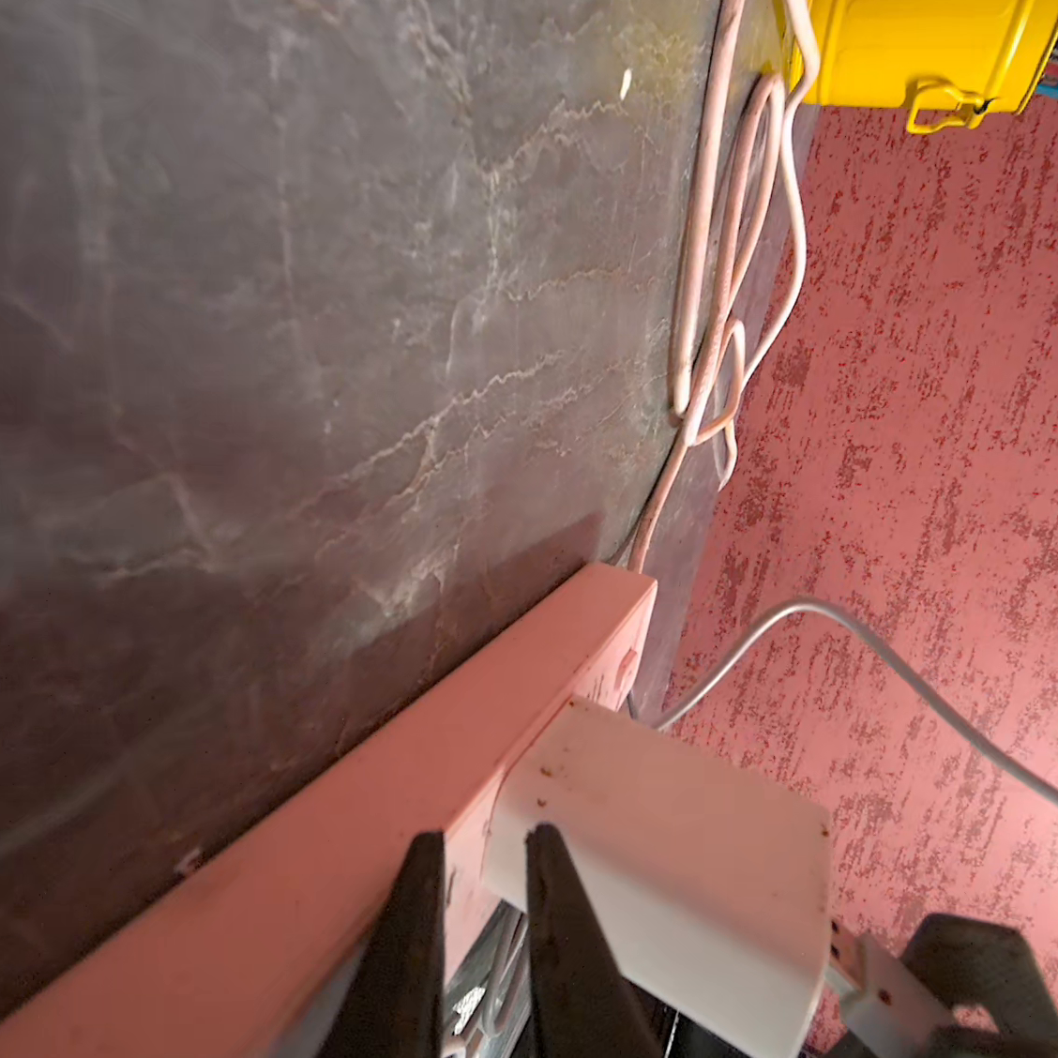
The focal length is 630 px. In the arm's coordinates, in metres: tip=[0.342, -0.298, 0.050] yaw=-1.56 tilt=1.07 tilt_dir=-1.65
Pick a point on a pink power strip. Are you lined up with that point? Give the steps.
Pink power strip: at (371, 772)
Where the gripper would land if it went straight down: (368, 793)
Error right in the image ≈ 0.006 m
Error up in the image ≈ -0.006 m (as if seen from straight overhead; perspective puts the point's pixel above the landing spot)
Image right, in the arm's axes = (cos(yaw), sin(yaw)) = (cos(-1.56), sin(-1.56)) = (0.011, -1.000)
Image up, in the arm's axes = (-sin(yaw), cos(yaw)) = (1.000, 0.011)
Move = error right * image right + error up * image up = 0.006 * (0.011, -1.000) + (-0.006) * (1.000, 0.011) = (-0.006, -0.006) m
New position = tip + move = (0.342, -0.298) + (-0.006, -0.006) = (0.336, -0.304) m
Length of the move = sqrt((-0.006)^2 + (-0.006)^2) = 0.008 m
Lined up (within 0.02 m)? 0.008 < 0.02, so yes
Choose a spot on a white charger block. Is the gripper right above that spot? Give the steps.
White charger block: at (667, 869)
Where the gripper would land if it went straight down: (368, 793)
Error right in the image ≈ 0.020 m
Error up in the image ≈ -0.013 m
Image right, in the arm's axes = (cos(yaw), sin(yaw)) = (cos(-1.56), sin(-1.56)) = (0.011, -1.000)
Image up, in the arm's axes = (-sin(yaw), cos(yaw)) = (1.000, 0.011)
Move = error right * image right + error up * image up = 0.020 * (0.011, -1.000) + (-0.013) * (1.000, 0.011) = (-0.013, -0.020) m
New position = tip + move = (0.342, -0.298) + (-0.013, -0.020) = (0.329, -0.318) m
Length of the move = sqrt((-0.013)^2 + (-0.020)^2) = 0.024 m
Lined up (within 0.02 m)? 0.024 >= 0.02, so no
